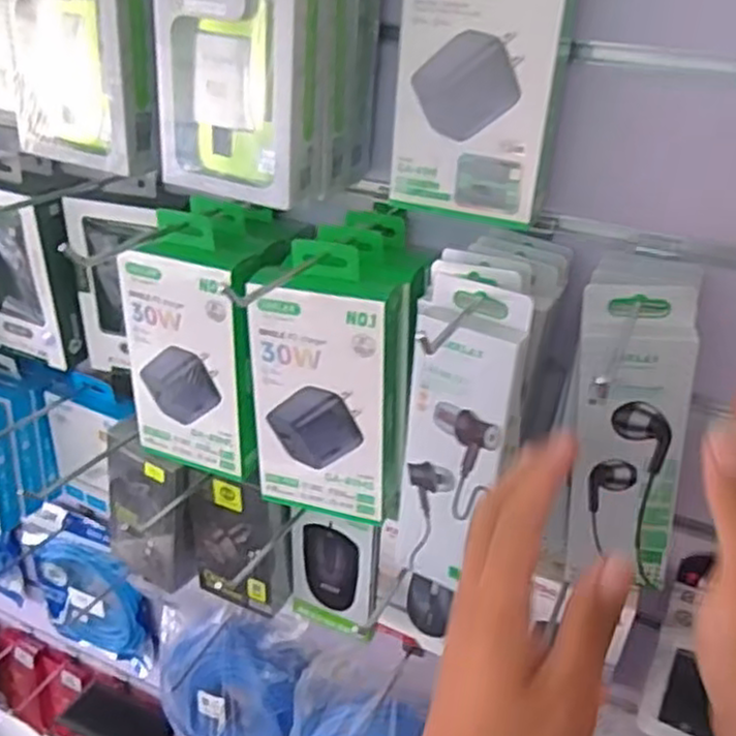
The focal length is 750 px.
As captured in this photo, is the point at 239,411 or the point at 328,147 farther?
the point at 239,411

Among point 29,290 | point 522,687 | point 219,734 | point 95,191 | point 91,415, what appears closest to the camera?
point 522,687

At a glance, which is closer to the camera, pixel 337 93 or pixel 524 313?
pixel 524 313

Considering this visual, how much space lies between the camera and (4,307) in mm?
663

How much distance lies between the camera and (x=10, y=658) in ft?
3.472

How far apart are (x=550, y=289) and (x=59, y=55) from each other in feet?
1.055

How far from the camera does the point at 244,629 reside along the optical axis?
751mm

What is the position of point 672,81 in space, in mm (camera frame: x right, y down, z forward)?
(192, -181, 476)

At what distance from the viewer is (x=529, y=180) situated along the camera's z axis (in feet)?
1.411

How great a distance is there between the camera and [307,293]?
1.462 ft

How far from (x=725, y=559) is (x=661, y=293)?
0.536 ft

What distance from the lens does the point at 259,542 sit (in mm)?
649

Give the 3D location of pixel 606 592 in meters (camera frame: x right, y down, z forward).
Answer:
(0.105, 0.099, 0.331)

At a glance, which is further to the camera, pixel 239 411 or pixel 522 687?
pixel 239 411

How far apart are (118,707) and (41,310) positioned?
58.2cm

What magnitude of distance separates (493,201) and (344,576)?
354mm

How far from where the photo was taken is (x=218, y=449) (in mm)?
547

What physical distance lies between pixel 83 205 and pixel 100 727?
71.5cm

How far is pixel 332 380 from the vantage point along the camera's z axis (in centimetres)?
46.9

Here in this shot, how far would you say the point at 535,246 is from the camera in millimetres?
477

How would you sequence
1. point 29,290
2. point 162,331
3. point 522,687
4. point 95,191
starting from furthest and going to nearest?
point 29,290 → point 95,191 → point 162,331 → point 522,687

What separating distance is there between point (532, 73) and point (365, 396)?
0.680 ft

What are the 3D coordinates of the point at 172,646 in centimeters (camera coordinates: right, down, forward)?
(-22.0, 31.3, 84.5)
